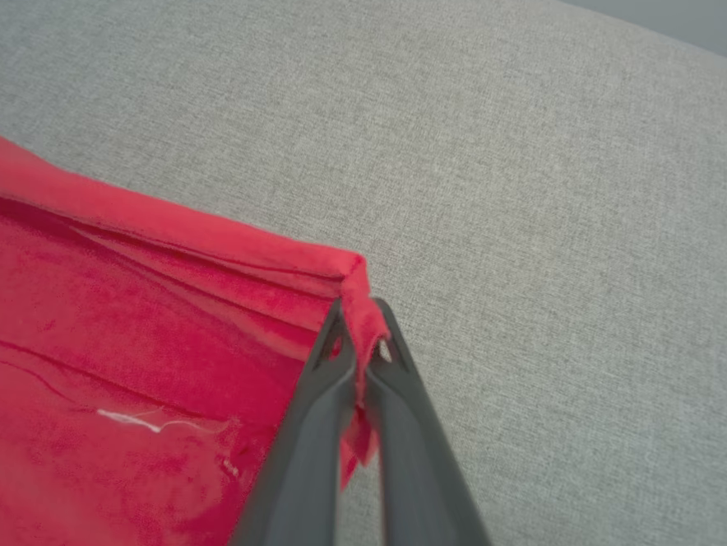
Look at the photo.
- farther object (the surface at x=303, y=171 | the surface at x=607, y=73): the surface at x=607, y=73
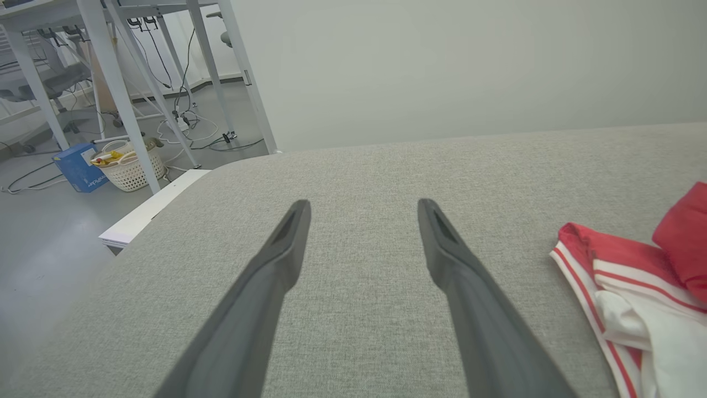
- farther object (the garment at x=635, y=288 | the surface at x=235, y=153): the surface at x=235, y=153
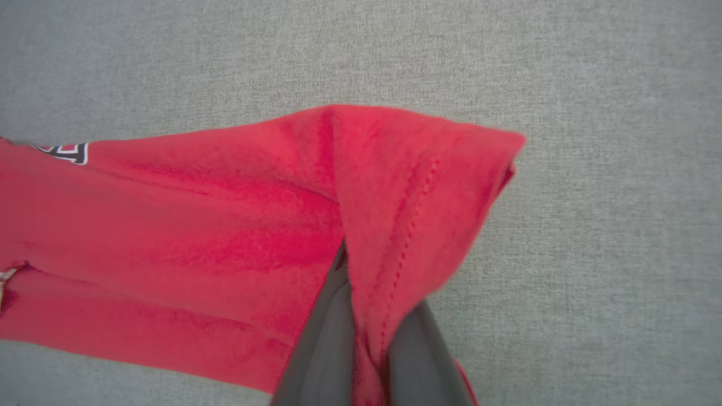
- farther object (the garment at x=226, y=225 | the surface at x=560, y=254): the garment at x=226, y=225
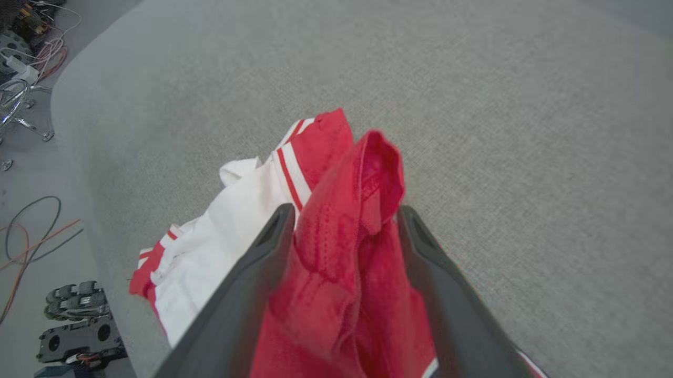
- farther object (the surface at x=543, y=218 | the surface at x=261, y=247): the surface at x=543, y=218
